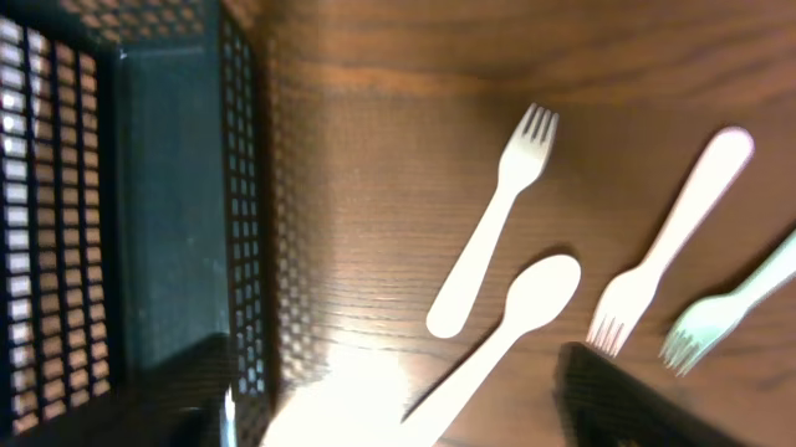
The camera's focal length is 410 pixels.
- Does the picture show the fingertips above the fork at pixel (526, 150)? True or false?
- False.
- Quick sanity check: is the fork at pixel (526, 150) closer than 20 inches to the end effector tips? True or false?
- True.
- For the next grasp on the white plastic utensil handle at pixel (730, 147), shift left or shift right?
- Right.
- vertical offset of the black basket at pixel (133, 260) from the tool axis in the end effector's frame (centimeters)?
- 6.5 centimeters down.
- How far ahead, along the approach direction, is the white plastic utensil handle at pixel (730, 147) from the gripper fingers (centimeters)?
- 18.0 centimeters.
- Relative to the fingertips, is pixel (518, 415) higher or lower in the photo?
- Lower.
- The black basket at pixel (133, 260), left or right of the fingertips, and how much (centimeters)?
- 17.7 centimeters left.
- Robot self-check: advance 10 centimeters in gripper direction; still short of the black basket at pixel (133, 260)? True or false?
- True.
